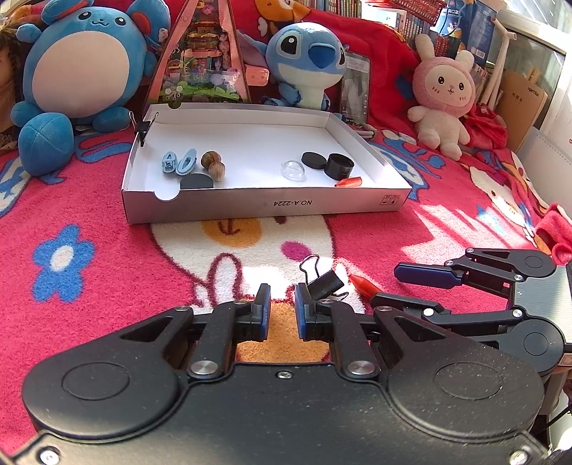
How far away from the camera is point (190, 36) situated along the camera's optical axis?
309 millimetres

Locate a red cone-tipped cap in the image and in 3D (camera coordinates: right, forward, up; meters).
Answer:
[363, 285], at (0.064, 0.205, -0.048)

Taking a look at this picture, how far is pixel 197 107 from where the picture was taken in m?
0.358

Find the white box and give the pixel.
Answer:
[264,205]

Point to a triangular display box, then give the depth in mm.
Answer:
(200, 60), 339 mm

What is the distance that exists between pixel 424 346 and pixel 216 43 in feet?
1.421

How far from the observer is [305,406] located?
0.155 ft

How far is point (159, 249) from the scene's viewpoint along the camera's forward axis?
0.635 ft

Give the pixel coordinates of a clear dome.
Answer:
[293,170]

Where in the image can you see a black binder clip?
(323, 281)

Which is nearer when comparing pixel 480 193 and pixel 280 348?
pixel 280 348

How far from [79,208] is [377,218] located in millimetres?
312

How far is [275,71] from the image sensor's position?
393 millimetres

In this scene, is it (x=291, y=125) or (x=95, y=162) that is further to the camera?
(x=291, y=125)

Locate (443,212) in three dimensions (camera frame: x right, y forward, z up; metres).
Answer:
(0.228, 0.333, 0.019)

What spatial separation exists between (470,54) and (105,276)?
0.849 metres

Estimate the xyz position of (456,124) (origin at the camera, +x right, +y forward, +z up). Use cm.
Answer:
(42.1, 51.9, 24.6)

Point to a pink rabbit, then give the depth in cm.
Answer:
[443, 96], 48.5 cm

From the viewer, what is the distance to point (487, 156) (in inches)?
21.83

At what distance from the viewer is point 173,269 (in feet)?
0.603

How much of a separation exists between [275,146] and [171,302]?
0.849 ft

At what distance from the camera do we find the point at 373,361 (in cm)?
6.2

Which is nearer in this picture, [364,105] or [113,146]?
[113,146]
